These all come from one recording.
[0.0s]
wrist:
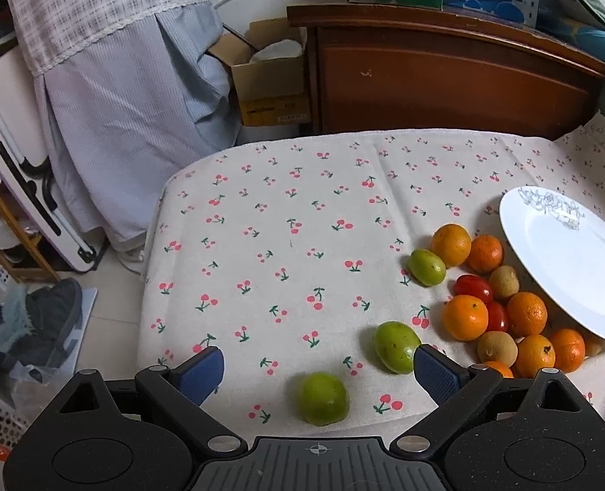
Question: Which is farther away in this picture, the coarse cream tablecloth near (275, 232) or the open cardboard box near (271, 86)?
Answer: The open cardboard box

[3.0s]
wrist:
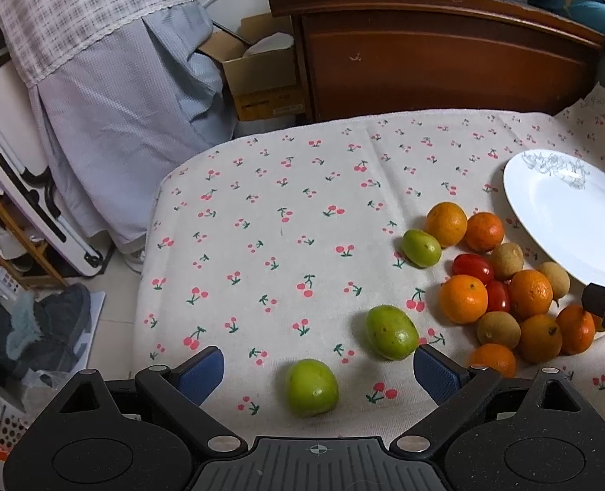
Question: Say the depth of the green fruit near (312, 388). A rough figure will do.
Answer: 16 cm

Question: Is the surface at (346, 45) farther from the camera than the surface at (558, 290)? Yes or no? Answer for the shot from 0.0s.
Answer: Yes

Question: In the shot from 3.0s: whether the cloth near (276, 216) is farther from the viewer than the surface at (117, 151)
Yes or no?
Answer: No

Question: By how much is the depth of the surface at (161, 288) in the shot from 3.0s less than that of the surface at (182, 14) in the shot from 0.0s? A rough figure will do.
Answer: 17 cm

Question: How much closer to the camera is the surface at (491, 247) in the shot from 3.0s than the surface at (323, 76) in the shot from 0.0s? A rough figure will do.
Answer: 18 cm

